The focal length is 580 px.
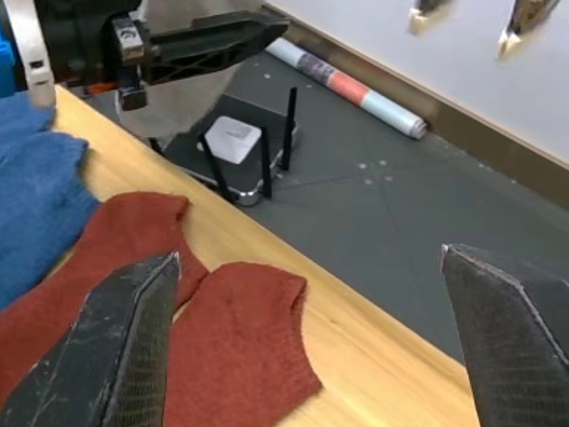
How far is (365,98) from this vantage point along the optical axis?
4.076 feet

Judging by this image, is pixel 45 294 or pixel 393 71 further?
pixel 393 71

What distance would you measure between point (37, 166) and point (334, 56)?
984 millimetres

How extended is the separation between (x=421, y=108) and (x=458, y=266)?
46.18 inches

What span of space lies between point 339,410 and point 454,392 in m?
0.07

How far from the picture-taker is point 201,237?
1.260 feet

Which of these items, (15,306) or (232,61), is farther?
(15,306)

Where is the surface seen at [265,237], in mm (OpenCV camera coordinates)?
(-13, 16, 386)

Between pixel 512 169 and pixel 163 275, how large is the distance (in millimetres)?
1194

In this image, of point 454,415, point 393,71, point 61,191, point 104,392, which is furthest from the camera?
point 393,71

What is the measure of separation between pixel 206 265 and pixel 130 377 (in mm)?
303

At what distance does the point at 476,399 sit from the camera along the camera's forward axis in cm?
9.5

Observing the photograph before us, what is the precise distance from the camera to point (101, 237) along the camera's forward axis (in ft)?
1.24

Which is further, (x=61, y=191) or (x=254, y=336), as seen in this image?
(x=61, y=191)

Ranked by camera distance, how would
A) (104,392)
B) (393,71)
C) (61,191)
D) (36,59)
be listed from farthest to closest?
(393,71)
(61,191)
(36,59)
(104,392)

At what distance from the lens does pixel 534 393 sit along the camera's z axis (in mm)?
73

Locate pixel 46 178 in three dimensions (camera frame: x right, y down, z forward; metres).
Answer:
(-0.170, -0.025, 0.405)

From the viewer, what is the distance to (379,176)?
116.7 centimetres

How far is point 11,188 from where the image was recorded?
40.1 cm

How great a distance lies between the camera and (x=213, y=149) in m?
1.15

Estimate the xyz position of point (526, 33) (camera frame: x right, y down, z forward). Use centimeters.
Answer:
(8.6, -6.4, 20.6)

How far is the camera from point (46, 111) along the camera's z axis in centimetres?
44.7

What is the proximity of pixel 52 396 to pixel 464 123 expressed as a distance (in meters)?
1.19
